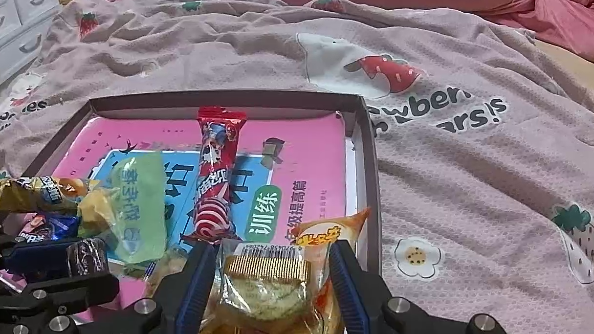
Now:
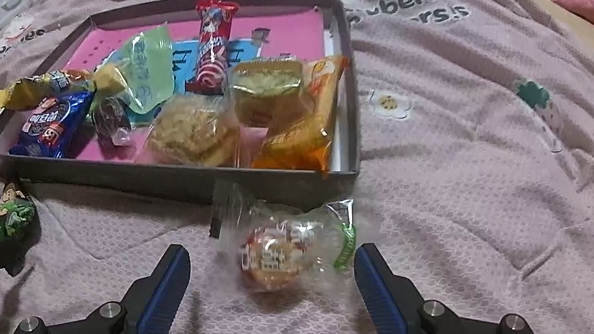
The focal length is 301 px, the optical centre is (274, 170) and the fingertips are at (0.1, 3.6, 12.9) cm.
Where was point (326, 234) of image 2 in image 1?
out of view
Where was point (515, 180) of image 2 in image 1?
out of view
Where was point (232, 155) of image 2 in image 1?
out of view
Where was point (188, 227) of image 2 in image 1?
out of view
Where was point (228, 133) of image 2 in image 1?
[223, 326]
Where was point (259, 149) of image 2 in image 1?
out of view
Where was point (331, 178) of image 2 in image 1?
out of view
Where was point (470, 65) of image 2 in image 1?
[508, 188]
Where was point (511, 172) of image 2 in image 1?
out of view
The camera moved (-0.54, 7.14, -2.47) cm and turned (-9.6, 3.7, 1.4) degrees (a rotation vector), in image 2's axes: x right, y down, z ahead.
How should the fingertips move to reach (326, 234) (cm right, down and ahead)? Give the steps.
Match in image 1: out of view, so can't triangulate
Depth ≈ 12.7 cm
Right of the camera = (x - centre x) × depth / focal length = (326 - 274) × 12.7 / 301 = 2.2 cm
Down from the camera = (y - centre y) × depth / focal length = (234 - 170) × 12.7 / 301 = 2.7 cm
Offset = (right, down, depth) - fingertips = (2.2, 2.7, 12.7) - (0.1, 3.6, 12.9) = (2.1, -0.9, -0.2) cm
Between the fingers? maybe
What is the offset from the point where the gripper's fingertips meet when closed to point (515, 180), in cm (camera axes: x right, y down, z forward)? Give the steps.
Match in image 1: out of view, so can't triangulate
Depth ≈ 14.1 cm
Right of the camera ≈ 14.8 cm
Down from the camera ≈ 0.6 cm
Offset = (right, down, depth) - fingertips = (14.8, 0.6, 14.1) - (0.1, 3.6, 12.9) = (14.7, -3.0, 1.2) cm
Between the fingers? no
